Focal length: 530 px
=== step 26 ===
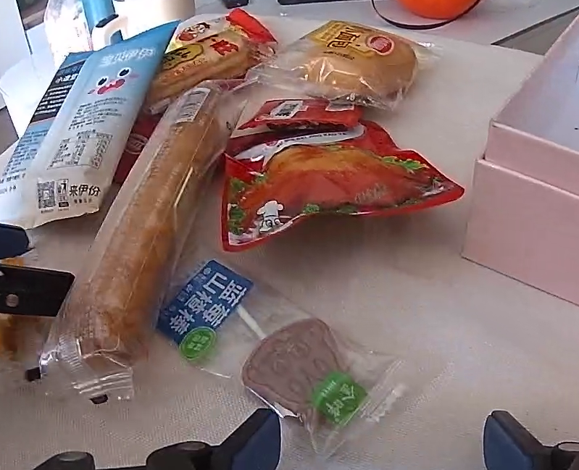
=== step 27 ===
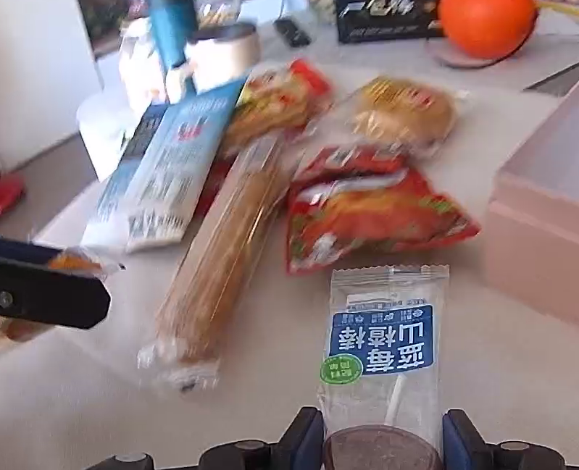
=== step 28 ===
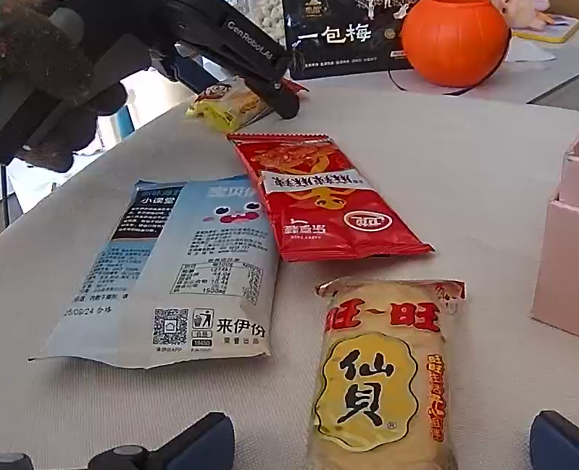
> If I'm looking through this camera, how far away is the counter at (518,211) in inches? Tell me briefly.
Looks like 9.4 inches.
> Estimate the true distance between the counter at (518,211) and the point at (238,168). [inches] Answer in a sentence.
That's roughly 6.2 inches.
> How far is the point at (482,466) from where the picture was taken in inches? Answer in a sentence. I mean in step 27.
It's roughly 3.4 inches from the lens.
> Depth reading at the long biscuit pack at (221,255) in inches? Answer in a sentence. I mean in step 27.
The depth is 10.6 inches.
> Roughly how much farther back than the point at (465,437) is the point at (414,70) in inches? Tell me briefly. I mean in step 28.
By about 25.3 inches.
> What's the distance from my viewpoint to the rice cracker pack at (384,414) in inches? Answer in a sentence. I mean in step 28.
The camera is 5.3 inches from the rice cracker pack at (384,414).
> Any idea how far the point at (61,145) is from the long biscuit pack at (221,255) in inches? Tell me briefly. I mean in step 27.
About 68.0 inches, straight-line.
